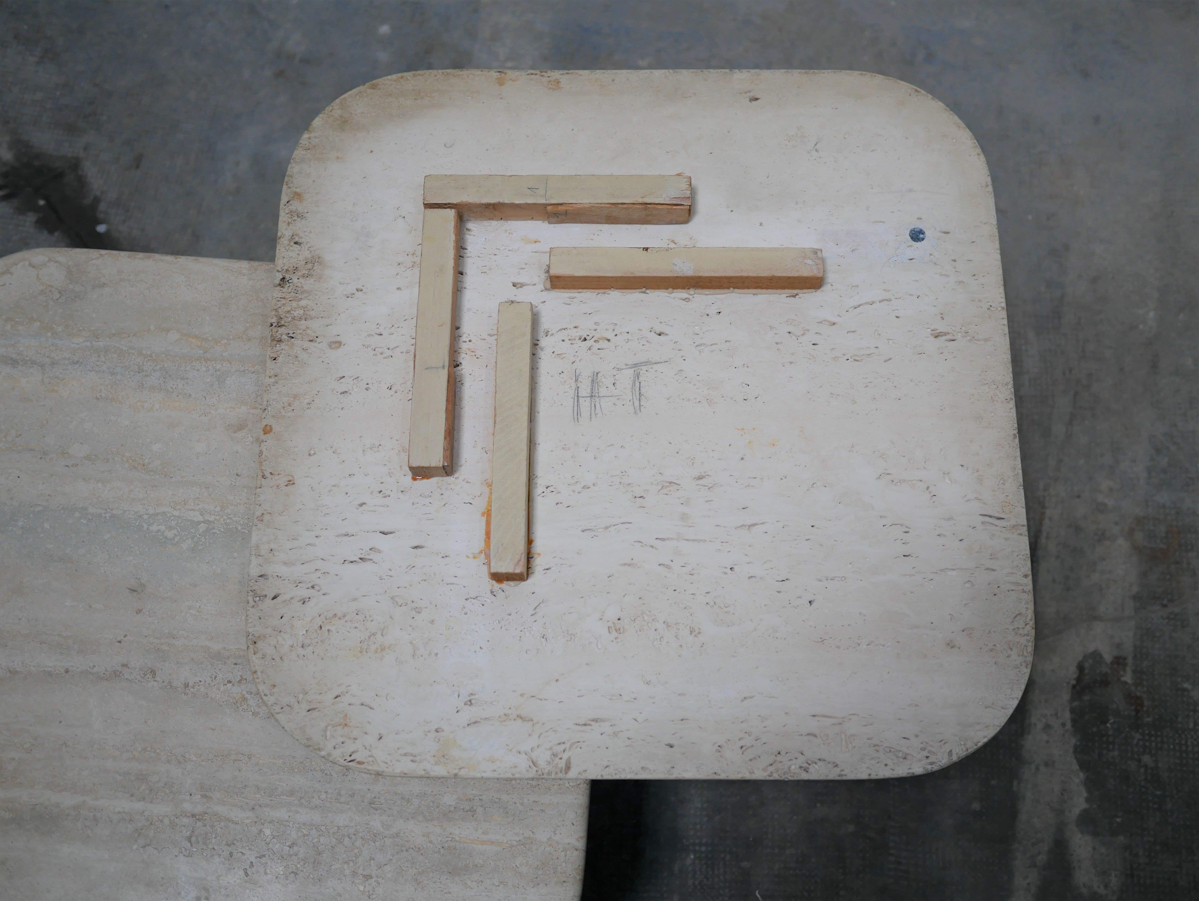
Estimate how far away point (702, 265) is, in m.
0.98
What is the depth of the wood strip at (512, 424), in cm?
95.1
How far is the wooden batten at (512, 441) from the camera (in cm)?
95.1
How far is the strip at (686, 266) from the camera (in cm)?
99.2
